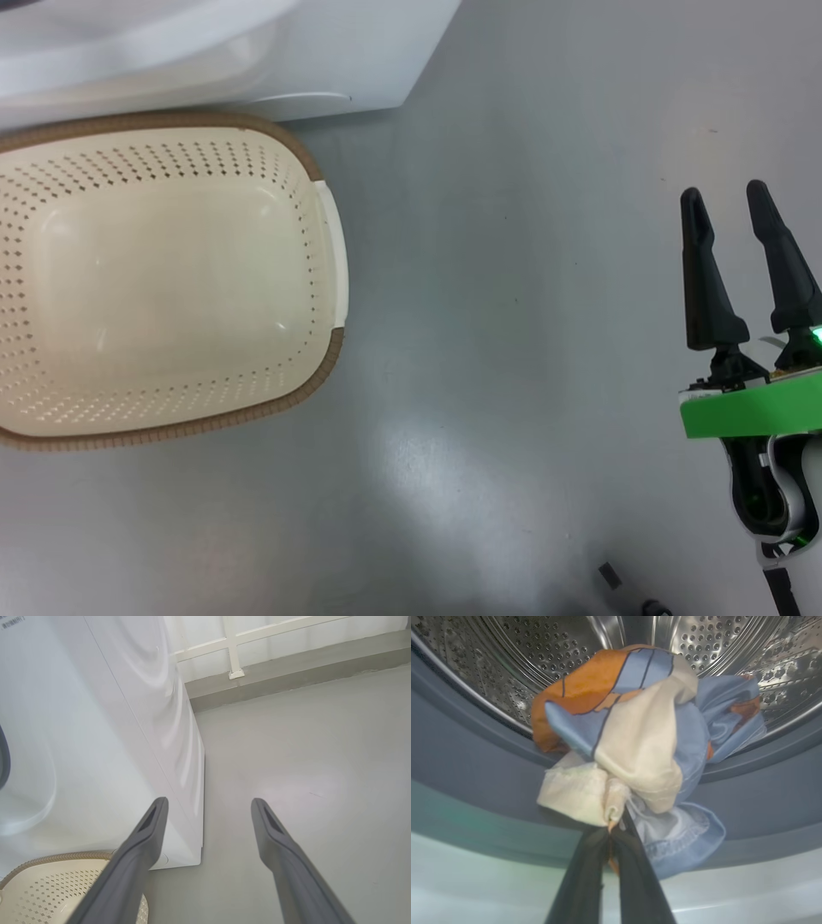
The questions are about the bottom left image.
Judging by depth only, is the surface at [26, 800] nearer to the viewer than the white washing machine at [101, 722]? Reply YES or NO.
NO

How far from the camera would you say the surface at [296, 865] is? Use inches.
About 2.7 in

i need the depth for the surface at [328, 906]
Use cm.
About 5.5 cm

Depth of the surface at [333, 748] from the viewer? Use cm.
About 65.0 cm

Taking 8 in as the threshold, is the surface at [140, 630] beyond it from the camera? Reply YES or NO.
YES

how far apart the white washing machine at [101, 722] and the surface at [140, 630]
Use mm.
About 230 mm

